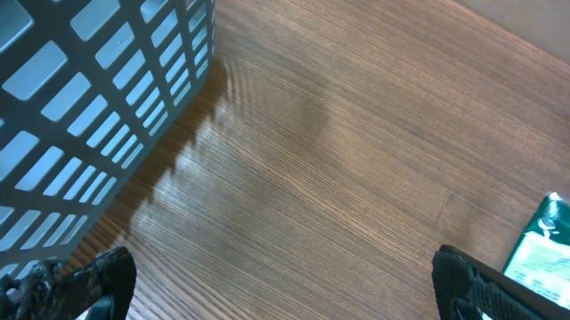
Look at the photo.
Checking: how far is the surface at <424, 55> from my camera right now? -> about 38.8 centimetres
What depth would a depth sensor at the camera report for the surface at <111, 135>? -> about 19.7 centimetres
Using depth, how far is the surface at <424, 55> from the surface at <111, 135>? -> about 38.2 centimetres
In this image, is the surface at <427, 277> over 40 centimetres away from the camera? Reply YES or NO. -> NO
